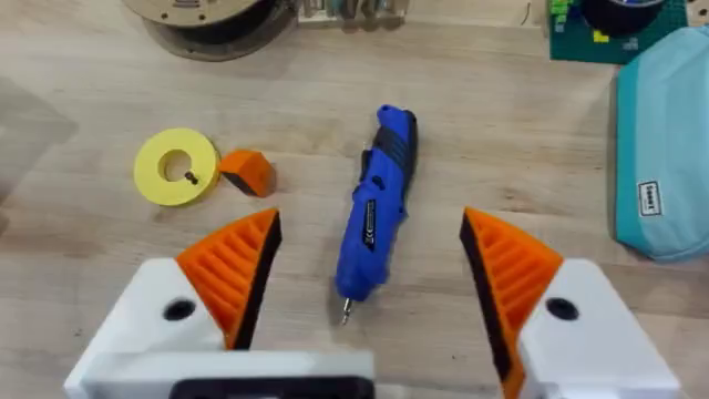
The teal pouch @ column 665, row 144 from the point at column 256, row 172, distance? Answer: 0.388 m.
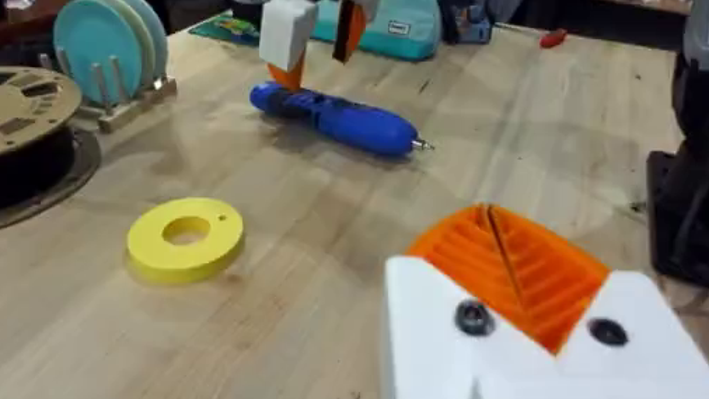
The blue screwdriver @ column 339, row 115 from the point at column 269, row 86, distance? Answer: 0.108 m.
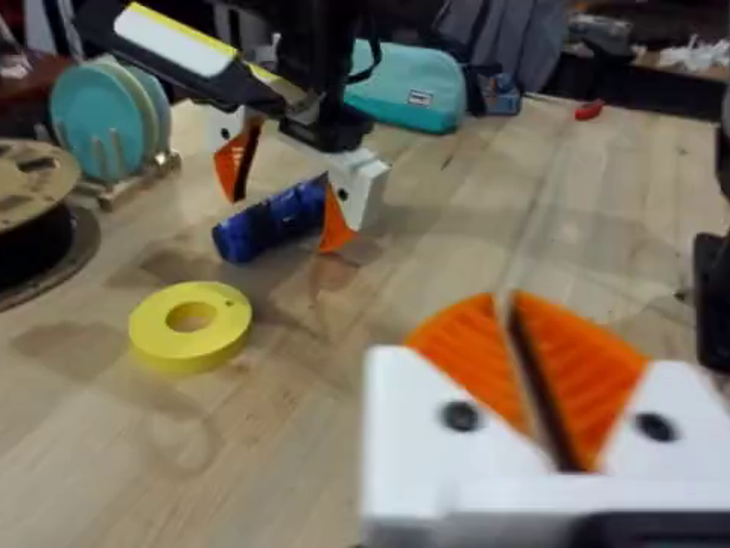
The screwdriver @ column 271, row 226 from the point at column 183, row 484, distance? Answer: 0.248 m.
